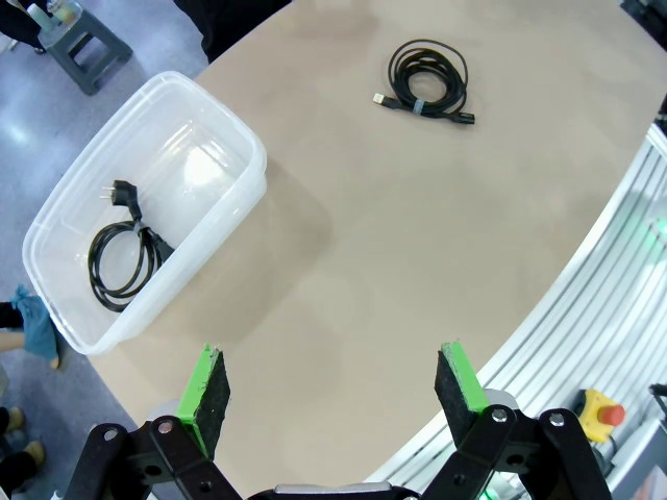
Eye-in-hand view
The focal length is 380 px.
The point at (171,136) is how far from the camera?

0.487m

dist the point at (141,84) to the point at (310,132)?

1.544m

So how far away from us is the point at (141,84) in this picture?

1.556m

